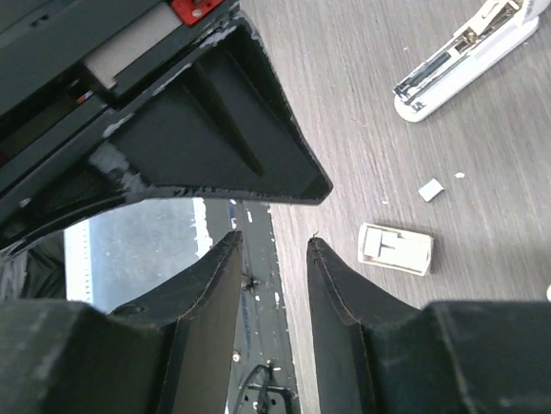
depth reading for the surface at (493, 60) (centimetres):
25.0
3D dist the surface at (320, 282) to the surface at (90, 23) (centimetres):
8.6
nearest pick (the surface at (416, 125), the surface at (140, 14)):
surface at (140, 14)
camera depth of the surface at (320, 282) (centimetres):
9.9
